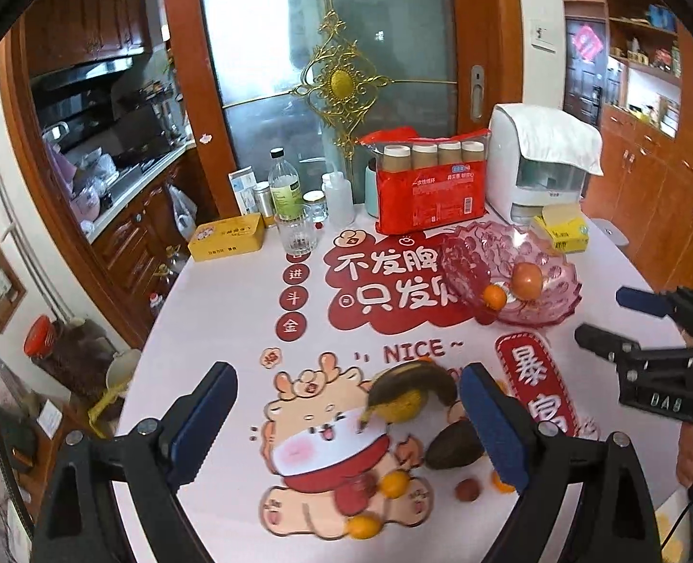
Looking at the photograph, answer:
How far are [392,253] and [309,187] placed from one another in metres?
0.273

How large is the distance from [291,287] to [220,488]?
37.2 centimetres

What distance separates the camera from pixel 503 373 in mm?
369

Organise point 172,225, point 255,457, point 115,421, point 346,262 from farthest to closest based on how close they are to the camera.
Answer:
point 172,225 → point 115,421 → point 346,262 → point 255,457

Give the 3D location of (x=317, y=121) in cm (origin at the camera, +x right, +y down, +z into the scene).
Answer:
(-7.2, -39.3, 64.7)

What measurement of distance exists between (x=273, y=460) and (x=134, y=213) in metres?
1.509

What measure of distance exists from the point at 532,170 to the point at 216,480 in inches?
31.81

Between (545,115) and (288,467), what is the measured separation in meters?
0.797

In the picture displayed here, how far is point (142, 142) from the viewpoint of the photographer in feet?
4.822

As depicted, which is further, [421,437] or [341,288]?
[341,288]

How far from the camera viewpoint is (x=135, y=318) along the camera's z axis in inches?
45.12

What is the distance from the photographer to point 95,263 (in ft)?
2.918

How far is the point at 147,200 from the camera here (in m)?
1.357

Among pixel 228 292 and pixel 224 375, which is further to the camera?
pixel 228 292

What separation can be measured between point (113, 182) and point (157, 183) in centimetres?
35.6

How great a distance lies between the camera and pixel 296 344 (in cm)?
45.2

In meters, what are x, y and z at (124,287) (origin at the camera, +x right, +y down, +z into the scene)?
(-1.070, 0.026, 1.133)

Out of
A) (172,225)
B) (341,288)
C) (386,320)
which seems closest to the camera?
(386,320)

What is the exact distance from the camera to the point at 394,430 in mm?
335

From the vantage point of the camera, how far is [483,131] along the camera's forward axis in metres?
0.567

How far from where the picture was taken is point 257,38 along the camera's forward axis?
1.597ft

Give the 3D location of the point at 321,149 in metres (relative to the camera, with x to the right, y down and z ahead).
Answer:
(-0.062, -0.338, 0.699)

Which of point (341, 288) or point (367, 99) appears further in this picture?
point (367, 99)
